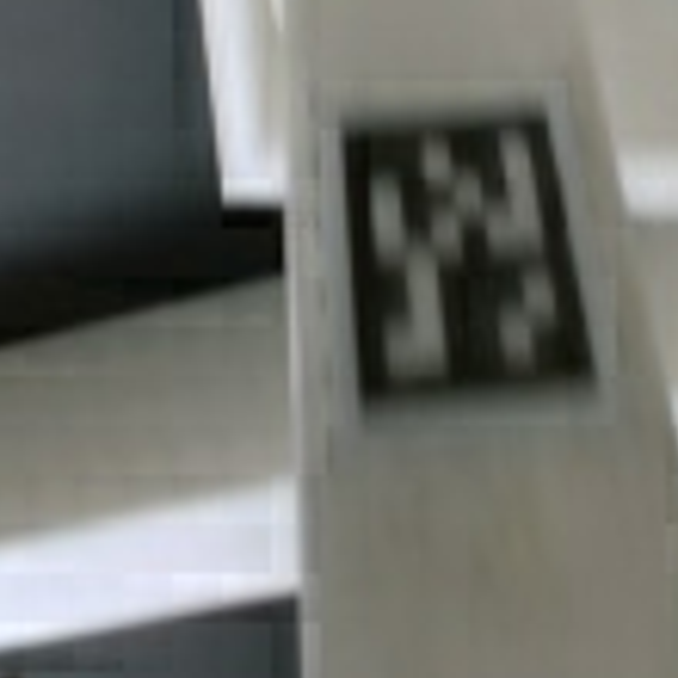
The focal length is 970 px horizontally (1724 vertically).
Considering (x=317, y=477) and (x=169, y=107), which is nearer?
(x=317, y=477)

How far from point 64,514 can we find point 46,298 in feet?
0.093

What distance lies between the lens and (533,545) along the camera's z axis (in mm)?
75

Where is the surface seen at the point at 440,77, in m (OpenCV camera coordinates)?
(0.010, -0.015, 0.095)

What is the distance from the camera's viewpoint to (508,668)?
0.072 meters

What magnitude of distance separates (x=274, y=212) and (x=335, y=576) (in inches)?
4.55

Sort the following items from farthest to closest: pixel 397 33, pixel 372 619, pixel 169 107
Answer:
pixel 169 107, pixel 397 33, pixel 372 619

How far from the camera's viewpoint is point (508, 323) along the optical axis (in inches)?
3.29

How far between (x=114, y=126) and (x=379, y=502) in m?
0.116

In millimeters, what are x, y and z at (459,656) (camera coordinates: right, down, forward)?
(9, 13, 72)

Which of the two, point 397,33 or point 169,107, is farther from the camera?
point 169,107

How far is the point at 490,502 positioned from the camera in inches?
3.03

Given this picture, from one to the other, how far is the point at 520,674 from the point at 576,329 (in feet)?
0.064

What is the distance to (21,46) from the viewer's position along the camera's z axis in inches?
6.83

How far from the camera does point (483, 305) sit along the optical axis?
3.32 inches

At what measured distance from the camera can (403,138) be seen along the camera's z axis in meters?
0.092

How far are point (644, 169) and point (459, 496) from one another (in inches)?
2.82

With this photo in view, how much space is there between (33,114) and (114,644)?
0.111 metres

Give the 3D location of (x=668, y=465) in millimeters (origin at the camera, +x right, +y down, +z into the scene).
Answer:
(27, 6, 78)

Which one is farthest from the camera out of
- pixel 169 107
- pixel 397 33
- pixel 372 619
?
pixel 169 107

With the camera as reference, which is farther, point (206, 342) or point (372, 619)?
point (206, 342)

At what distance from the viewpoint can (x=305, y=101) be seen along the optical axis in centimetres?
9.5

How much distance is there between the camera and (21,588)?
0.198m
